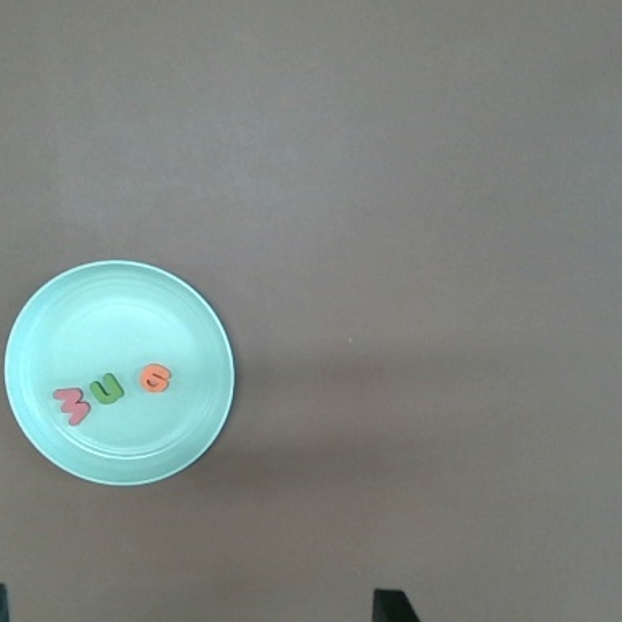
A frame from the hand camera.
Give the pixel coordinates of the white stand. There isn't a white stand in this view.
